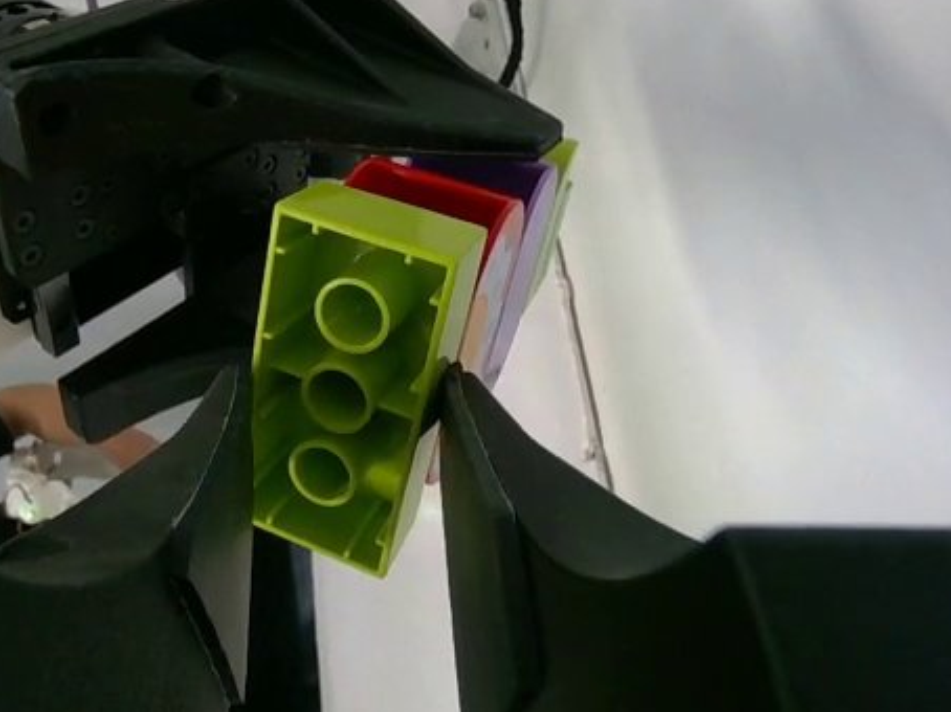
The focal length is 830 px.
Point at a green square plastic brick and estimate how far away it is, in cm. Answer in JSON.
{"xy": [369, 275], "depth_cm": 13.3}
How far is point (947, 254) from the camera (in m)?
0.255
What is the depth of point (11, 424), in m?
1.066
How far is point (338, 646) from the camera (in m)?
0.854
